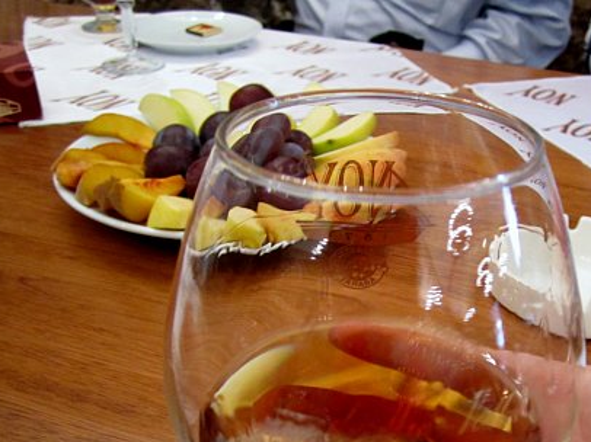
Give me the width of the peach slice at [141, 195], please. (Unit: metres) Leave out the unit.
0.027

How far away from the viewer does the peach slice at [141, 195] sit, in metres? Leave out the unit.
0.784

